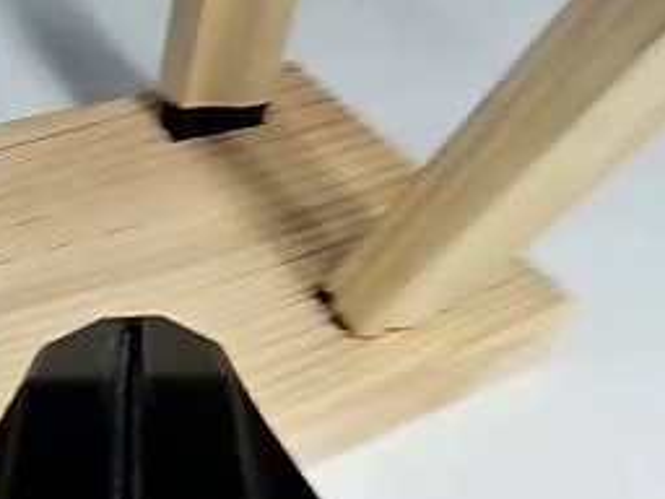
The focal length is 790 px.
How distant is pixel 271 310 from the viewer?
0.199 metres

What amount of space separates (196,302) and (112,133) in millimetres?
70

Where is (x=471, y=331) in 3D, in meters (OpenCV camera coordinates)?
(0.034, 0.021, 0.209)

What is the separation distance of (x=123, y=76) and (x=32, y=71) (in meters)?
0.036

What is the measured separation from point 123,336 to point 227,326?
0.099 metres

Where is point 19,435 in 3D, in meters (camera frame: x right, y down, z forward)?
(-0.030, 0.018, 0.071)

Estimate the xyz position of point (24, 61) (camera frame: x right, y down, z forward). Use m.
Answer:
(-0.122, -0.076, 0.301)

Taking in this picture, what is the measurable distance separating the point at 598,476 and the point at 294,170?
0.115 m

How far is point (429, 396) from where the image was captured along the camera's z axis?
21.1 cm

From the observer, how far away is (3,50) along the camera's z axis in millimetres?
304

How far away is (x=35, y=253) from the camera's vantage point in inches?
7.65

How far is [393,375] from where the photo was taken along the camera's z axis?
0.633ft

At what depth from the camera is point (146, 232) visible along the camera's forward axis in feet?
0.684

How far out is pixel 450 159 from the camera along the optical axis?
163 mm

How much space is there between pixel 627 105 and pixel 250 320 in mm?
94

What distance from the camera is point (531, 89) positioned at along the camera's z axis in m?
0.145

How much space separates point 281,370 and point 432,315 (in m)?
0.042

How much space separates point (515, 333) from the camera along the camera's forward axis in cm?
21.5
